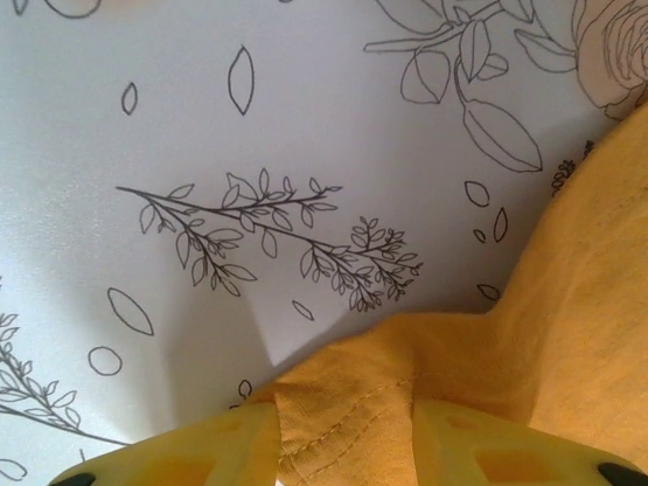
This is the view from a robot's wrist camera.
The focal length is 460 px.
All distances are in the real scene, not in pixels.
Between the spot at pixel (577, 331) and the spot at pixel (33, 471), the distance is 4.6 inches.
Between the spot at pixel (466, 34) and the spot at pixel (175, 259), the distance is 2.5 inches.
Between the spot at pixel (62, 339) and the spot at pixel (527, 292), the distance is 3.5 inches.
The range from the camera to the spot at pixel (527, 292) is 3.6 inches.
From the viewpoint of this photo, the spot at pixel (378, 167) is 3.2 inches away.
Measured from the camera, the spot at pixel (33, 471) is 3.5 inches away.
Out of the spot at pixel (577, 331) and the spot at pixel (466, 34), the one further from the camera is the spot at pixel (577, 331).
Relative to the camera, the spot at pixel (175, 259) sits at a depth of 3.2 inches.
